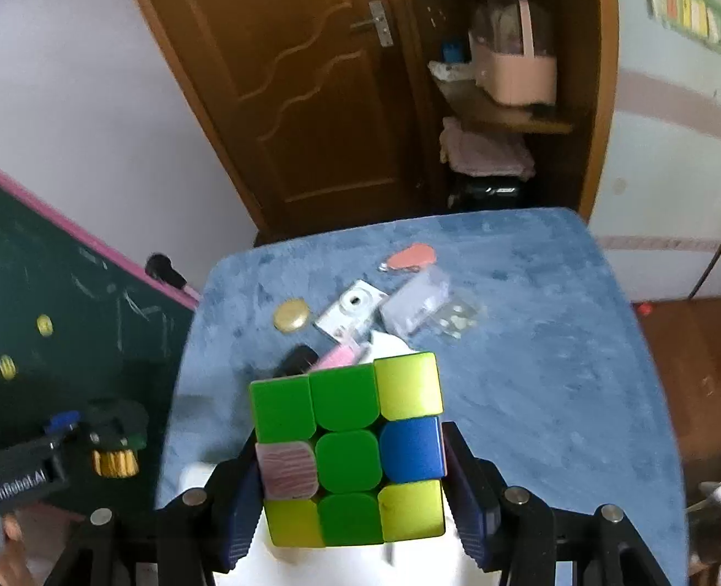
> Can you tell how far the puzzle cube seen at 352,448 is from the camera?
83 millimetres
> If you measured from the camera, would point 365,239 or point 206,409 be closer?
point 206,409
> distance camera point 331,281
492 millimetres
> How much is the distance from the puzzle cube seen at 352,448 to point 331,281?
415 millimetres
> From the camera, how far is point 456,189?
1096 millimetres
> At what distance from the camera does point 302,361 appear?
390 millimetres
